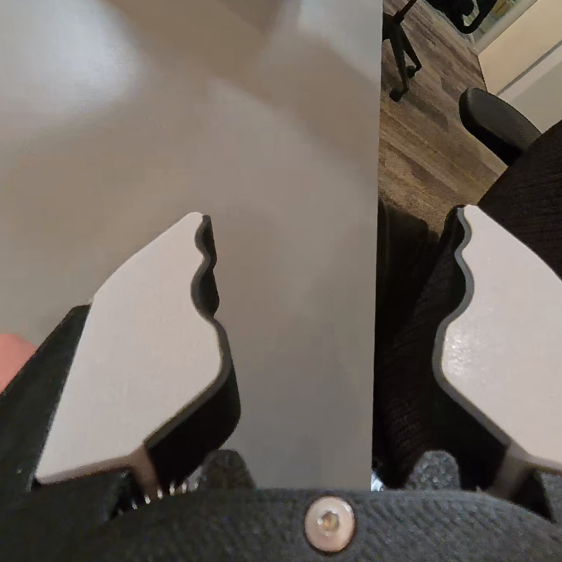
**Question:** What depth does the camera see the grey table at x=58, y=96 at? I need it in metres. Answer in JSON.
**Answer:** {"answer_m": 0.174}

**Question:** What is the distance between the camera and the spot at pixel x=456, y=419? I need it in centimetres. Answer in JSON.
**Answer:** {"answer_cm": 6.8}

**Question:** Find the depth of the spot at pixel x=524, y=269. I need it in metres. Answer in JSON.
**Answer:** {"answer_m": 0.089}

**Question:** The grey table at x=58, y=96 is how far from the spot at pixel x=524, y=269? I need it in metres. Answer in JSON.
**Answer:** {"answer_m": 0.183}

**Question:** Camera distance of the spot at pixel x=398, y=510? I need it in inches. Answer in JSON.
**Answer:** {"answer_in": 2.1}

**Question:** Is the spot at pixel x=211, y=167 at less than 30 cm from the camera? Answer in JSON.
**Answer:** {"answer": true}

